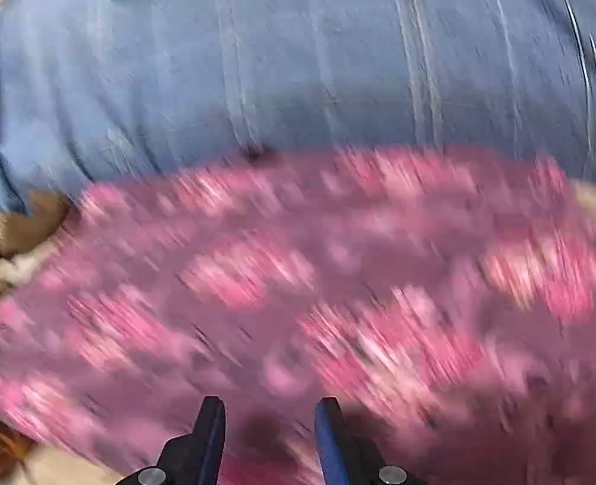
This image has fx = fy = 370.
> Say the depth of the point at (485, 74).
about 24.0 cm
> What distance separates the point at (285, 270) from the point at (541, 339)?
about 14.0 cm
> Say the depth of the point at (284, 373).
about 15.0 cm
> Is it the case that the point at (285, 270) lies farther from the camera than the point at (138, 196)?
no
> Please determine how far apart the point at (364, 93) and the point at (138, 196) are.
about 23.1 cm
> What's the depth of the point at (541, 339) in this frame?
about 13.1 cm
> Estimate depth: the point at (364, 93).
about 27.8 cm
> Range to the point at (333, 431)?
about 9.0 cm
